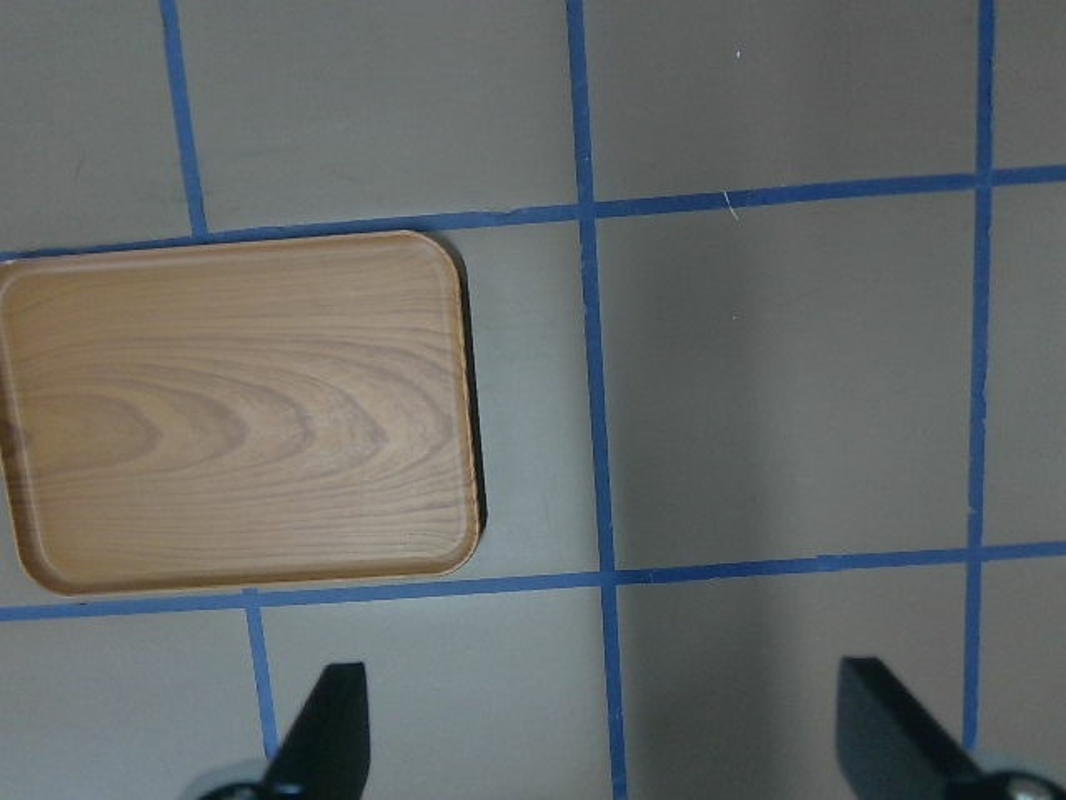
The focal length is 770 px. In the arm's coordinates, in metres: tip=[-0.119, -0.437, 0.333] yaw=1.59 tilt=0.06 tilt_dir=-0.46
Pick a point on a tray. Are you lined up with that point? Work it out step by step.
Tray: pixel (227, 412)
Spot straight below the gripper: (572, 408)
Error right in the image ≈ -0.221 m
Error up in the image ≈ -0.001 m
Image right, in the arm's axes = (cos(yaw), sin(yaw)) = (cos(1.59), sin(1.59)) = (-0.019, 1.000)
Image up, in the arm's axes = (-sin(yaw), cos(yaw)) = (-1.000, -0.019)
Move = error right × image right + error up × image up = -0.221 × (-0.019, 1.000) + (-0.001) × (-1.000, -0.019) = (0.005, -0.221) m
New position = tip + move = (-0.119, -0.437) + (0.005, -0.221) = (-0.114, -0.658) m
Length of the move = √(0.005² + (-0.221)²) = 0.221 m
Lined up (within 0.02 m)? 0.221 ≥ 0.02, so no
